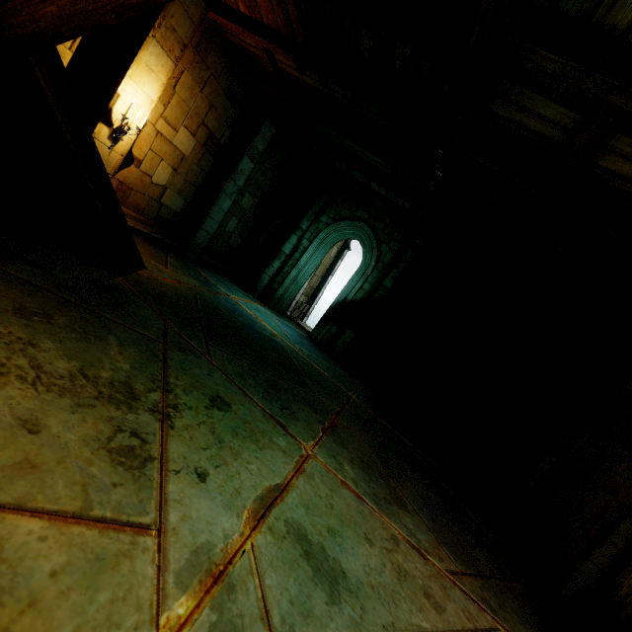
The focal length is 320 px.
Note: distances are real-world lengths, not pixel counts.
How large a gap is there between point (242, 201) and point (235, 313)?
5422 mm

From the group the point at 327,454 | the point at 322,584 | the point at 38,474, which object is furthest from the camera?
the point at 327,454

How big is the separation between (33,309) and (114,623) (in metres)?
2.61

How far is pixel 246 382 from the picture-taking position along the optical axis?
4.44 metres

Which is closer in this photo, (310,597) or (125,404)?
(310,597)

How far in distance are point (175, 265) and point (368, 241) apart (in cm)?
626

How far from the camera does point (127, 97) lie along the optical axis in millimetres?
5844

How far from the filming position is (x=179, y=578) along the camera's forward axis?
1686mm

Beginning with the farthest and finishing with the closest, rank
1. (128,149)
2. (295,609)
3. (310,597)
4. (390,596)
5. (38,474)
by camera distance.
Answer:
(128,149), (390,596), (310,597), (295,609), (38,474)

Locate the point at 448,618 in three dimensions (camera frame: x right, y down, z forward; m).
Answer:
(1.19, 2.71, 2.82)

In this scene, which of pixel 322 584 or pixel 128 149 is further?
pixel 128 149

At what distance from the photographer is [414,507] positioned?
14.6 ft

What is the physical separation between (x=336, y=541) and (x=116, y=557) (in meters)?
1.82

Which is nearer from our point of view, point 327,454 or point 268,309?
point 327,454

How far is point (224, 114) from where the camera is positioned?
27.9 feet

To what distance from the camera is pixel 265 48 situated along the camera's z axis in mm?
6465

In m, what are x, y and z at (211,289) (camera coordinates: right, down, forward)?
(-2.66, -0.67, 8.05)

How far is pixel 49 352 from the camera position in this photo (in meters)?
2.51

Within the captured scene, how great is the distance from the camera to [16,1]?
256 cm

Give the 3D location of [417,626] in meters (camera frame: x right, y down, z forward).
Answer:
(0.80, 2.45, 2.49)

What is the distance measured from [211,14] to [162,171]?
3361 mm

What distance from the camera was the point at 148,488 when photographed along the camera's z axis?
203 cm

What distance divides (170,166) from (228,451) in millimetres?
7706
